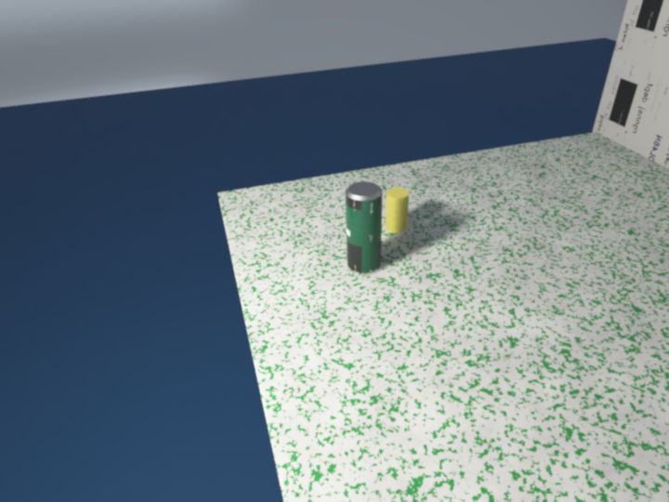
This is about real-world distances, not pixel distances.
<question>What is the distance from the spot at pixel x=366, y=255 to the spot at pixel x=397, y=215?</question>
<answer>13 centimeters</answer>
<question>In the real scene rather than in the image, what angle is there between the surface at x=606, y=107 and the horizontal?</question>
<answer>90 degrees</answer>
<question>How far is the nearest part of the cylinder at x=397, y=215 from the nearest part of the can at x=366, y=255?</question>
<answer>8 centimeters</answer>
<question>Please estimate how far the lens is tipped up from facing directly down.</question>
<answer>55 degrees</answer>
